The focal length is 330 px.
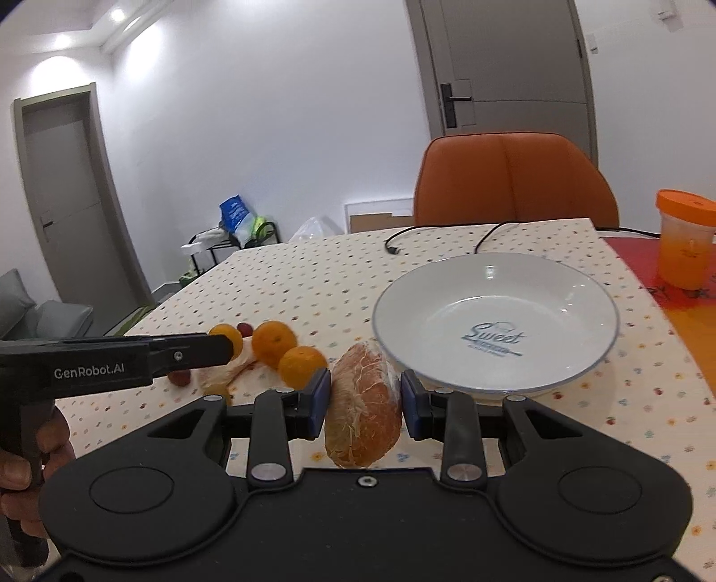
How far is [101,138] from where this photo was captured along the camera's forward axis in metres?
1.803

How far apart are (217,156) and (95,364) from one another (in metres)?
2.234

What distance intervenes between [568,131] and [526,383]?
1.685 meters

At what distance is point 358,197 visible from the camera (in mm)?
1828

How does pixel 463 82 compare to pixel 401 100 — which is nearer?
pixel 463 82

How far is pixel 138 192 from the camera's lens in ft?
7.272

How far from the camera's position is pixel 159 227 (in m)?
2.328

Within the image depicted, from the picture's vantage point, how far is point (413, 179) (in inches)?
67.11

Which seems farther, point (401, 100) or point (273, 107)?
point (273, 107)

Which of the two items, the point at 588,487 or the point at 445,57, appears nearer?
the point at 588,487

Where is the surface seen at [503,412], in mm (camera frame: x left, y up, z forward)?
(-38, -33, 85)

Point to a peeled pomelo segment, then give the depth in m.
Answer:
(364,412), 0.113 m

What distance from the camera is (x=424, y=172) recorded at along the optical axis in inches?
25.50

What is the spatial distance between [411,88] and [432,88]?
0.108 metres

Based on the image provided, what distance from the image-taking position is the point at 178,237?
2.321m

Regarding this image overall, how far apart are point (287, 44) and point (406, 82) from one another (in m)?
0.732

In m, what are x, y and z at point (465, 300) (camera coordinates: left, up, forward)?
(-0.099, -0.004, 0.330)

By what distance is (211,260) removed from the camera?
2285mm
